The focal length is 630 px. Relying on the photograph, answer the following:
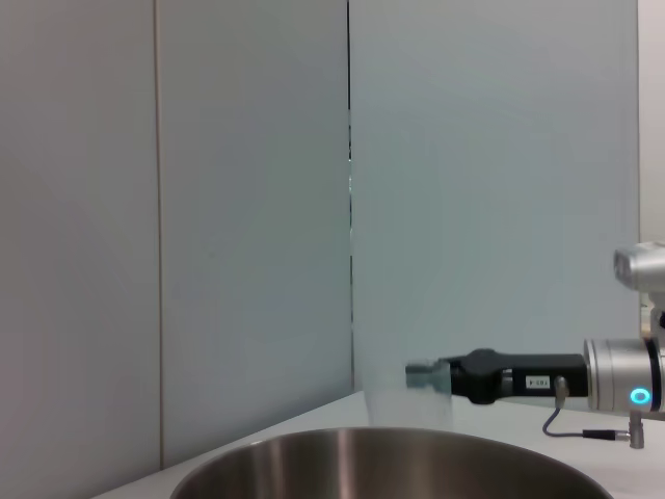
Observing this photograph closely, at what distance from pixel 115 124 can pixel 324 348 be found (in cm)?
44.3

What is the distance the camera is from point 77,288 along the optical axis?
1.795ft

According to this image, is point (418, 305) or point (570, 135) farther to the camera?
point (418, 305)

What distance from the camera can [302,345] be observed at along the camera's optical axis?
0.844 meters

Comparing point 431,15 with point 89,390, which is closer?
point 89,390

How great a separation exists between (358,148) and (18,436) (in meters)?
0.613

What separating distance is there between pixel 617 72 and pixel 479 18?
0.194 m

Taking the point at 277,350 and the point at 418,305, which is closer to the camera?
the point at 277,350

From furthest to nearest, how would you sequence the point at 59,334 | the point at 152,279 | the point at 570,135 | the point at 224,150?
the point at 570,135 > the point at 224,150 > the point at 152,279 > the point at 59,334

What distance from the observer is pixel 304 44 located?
84.8cm

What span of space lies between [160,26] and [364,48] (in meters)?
0.391

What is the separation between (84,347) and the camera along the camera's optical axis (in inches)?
21.79

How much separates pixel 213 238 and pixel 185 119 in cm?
13.0

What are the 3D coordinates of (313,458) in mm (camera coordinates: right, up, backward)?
(-8, -132, -406)

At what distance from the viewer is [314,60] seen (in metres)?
0.868

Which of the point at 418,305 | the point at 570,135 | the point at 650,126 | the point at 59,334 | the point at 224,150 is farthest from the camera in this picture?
the point at 650,126

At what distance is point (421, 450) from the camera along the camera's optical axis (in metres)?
0.413

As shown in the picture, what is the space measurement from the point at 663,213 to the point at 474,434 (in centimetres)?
188.1

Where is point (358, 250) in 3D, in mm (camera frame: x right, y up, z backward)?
(51, 4, -954)

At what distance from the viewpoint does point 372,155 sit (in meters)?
0.939

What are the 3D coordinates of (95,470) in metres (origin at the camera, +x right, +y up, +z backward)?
(-0.203, -0.192, -0.563)

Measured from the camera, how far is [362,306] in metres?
0.955

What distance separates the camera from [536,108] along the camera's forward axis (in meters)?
0.821
